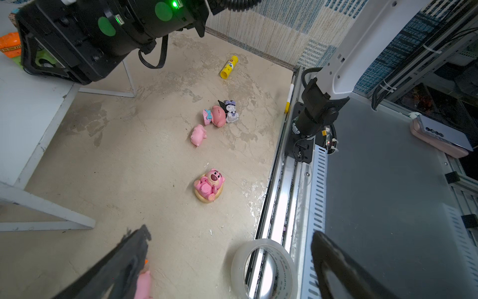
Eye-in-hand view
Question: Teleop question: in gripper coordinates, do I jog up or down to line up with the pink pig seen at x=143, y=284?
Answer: For pointing at the pink pig seen at x=143, y=284, the required vertical shift in the gripper's frame is down.

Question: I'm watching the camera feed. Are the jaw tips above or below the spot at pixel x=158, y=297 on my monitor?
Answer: The jaw tips appear above the spot at pixel x=158, y=297 in the photo.

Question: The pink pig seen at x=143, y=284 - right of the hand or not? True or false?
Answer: False.

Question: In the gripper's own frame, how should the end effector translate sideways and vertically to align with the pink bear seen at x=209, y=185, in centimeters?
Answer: Aligning the claw with the pink bear seen at x=209, y=185 in the gripper frame takes 3.6 centimeters to the left and 12.2 centimeters down.

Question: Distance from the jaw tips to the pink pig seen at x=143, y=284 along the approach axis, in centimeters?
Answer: 7.2 centimeters from the fingertips.

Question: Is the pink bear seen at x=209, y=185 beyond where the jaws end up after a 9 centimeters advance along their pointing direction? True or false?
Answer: True.

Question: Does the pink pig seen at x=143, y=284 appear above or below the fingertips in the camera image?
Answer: In the camera image, the pink pig seen at x=143, y=284 is below the fingertips.

